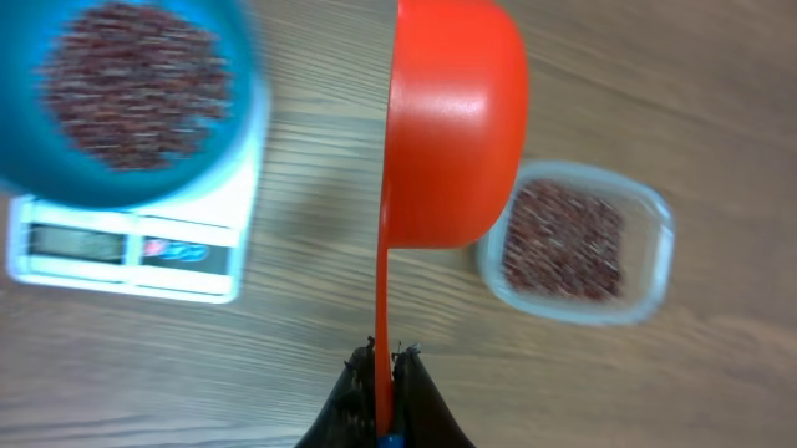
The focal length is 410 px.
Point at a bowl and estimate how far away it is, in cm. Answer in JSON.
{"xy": [649, 223], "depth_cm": 34.5}
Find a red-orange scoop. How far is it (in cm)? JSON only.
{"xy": [457, 105], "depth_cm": 8.7}
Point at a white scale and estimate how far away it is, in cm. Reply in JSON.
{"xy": [162, 249], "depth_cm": 30.1}
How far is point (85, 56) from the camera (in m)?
0.26
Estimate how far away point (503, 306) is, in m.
0.38
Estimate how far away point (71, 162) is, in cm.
25.7
